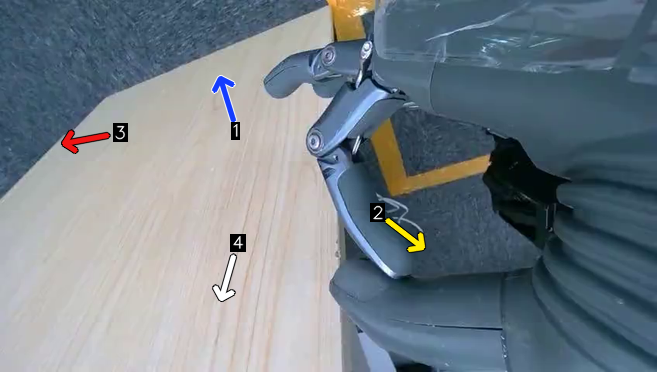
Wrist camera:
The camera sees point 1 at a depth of 23 inches.
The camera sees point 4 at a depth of 9 inches.
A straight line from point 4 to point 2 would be 48 inches long.
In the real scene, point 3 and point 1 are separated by 13 inches, point to point.
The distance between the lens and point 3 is 25 inches.
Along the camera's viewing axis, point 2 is 53 inches out.
